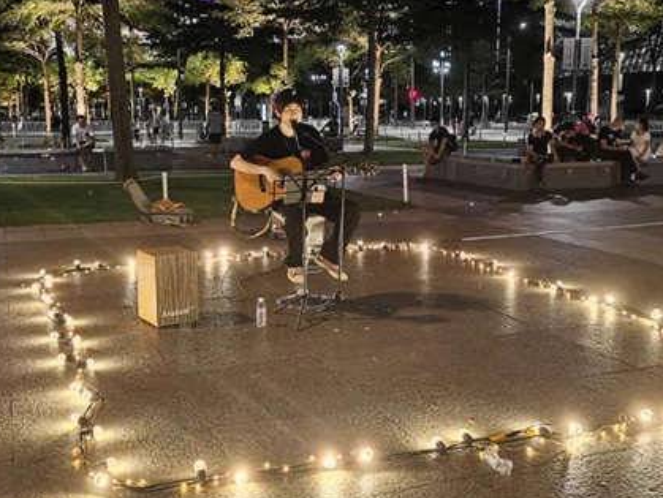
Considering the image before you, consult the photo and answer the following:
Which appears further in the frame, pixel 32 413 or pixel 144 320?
pixel 144 320

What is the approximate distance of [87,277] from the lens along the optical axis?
900 centimetres

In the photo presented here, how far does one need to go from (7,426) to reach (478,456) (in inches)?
109

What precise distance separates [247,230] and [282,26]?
31949mm

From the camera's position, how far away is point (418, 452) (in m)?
4.54

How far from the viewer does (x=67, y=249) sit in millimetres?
10677

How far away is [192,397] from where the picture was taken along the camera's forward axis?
5.37m

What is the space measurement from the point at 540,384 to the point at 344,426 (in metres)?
1.55

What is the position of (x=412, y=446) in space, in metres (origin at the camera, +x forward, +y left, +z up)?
(4.66, -0.45, -1.12)

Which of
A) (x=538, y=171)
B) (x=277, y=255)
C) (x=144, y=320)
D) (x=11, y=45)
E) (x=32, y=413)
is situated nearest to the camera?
(x=32, y=413)

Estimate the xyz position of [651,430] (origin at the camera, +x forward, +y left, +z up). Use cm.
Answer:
(489, -188, -107)

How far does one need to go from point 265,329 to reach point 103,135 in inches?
1823

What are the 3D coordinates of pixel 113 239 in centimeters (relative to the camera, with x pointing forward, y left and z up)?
(1151, 309, 13)

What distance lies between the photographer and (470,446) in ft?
15.2

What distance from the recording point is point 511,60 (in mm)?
71704

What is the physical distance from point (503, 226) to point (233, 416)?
341 inches

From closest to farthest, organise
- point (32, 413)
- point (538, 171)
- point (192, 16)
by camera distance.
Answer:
point (32, 413)
point (538, 171)
point (192, 16)

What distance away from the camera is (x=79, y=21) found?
25.8 meters

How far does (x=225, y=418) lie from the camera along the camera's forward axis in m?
5.01

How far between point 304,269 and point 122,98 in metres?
10.5

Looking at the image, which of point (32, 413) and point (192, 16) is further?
point (192, 16)

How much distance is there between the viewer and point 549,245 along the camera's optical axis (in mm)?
11193

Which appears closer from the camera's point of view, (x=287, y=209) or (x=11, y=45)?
(x=287, y=209)
